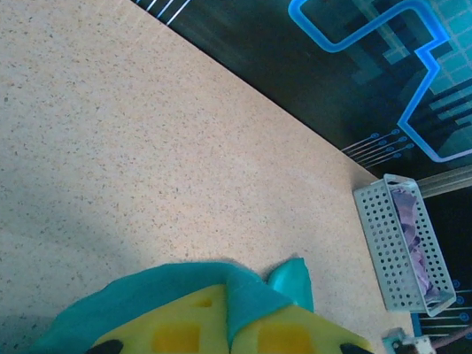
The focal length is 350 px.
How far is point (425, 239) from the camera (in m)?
0.84
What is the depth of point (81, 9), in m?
0.44
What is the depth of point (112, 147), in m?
0.40
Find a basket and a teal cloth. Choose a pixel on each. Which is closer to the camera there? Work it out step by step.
Basket: at (401, 293), depth ≈ 69.3 cm
Teal cloth: at (256, 296), depth ≈ 8.1 cm
Depths: 8.1 < 69.3
Closer to the camera: teal cloth
